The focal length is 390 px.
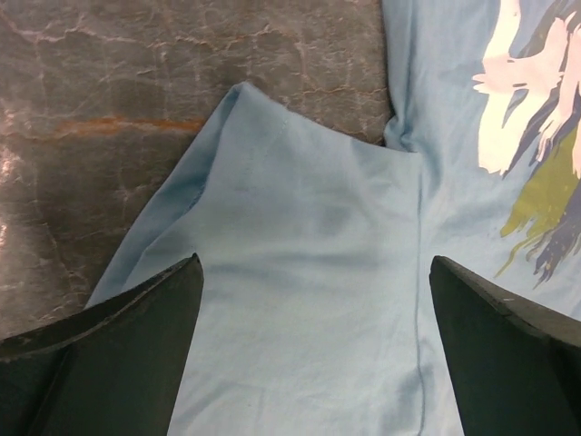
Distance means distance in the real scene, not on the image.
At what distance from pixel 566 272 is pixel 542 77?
5.97 inches

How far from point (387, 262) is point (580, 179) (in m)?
0.187

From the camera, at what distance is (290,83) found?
171 millimetres

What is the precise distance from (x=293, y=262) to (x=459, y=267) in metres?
0.078

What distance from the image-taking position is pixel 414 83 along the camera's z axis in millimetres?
193

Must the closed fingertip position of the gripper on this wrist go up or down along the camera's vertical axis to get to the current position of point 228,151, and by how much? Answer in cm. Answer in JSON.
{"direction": "up", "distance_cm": 4.6}

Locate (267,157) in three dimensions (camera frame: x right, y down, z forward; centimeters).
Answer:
(-0.9, -2.5, 16.4)

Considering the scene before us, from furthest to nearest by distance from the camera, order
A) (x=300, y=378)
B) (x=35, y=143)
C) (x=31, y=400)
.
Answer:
(x=300, y=378) > (x=35, y=143) > (x=31, y=400)

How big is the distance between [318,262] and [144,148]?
9.0 centimetres

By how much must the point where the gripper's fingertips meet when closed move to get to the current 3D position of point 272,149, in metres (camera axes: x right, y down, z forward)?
(-0.017, -0.048, 0.015)

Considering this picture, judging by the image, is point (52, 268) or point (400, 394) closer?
point (52, 268)

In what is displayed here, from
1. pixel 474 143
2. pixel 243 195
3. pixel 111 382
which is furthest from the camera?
pixel 474 143

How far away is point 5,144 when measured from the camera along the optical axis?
13.4 centimetres

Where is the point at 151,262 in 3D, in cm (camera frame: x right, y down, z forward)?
(-5.3, 1.7, 15.6)

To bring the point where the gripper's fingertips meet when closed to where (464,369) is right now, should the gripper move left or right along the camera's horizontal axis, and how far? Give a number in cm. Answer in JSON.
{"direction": "right", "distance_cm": 4.1}

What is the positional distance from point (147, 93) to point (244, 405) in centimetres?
14.2

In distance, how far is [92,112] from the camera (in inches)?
5.59

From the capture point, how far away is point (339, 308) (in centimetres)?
19.9

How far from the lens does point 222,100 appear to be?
0.160 meters

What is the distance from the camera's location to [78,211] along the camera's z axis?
145mm

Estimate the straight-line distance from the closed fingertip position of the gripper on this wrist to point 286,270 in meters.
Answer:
0.034

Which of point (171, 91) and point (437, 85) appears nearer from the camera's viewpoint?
point (171, 91)

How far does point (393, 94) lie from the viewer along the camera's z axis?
0.191 m

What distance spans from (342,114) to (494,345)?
125 mm

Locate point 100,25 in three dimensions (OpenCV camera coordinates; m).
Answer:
(-0.065, -0.066, 0.139)

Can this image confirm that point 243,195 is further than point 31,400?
Yes

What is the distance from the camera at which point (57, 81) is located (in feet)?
0.448
